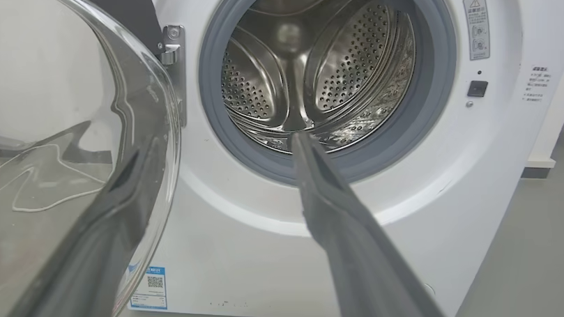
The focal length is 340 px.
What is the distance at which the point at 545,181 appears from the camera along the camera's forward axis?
51.66 inches

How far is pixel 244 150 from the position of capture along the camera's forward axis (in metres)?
0.527

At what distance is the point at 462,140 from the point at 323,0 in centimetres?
43.6

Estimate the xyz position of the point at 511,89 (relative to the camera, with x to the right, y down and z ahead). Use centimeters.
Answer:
(30.5, -9.3, 48.7)

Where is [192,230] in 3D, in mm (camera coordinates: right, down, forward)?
(-147, 118, 557)

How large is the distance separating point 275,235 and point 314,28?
19.80 inches

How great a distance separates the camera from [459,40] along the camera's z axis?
463 mm

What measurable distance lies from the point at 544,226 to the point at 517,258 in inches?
8.39

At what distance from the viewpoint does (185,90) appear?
45.7 centimetres

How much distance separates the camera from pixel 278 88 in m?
0.864

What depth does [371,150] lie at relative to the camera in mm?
550

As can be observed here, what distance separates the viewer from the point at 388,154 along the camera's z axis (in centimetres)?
53.9

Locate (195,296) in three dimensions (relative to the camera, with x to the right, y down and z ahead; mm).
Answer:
(-161, 254, 636)

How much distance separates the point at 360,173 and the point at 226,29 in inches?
11.69

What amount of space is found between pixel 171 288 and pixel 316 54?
0.606 metres

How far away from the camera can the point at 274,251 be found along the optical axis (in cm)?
59.2

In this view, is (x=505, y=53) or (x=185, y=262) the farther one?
(x=185, y=262)

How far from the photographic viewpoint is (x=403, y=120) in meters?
0.535

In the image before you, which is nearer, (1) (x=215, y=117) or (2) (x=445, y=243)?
(1) (x=215, y=117)

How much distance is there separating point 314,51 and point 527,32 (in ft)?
1.512
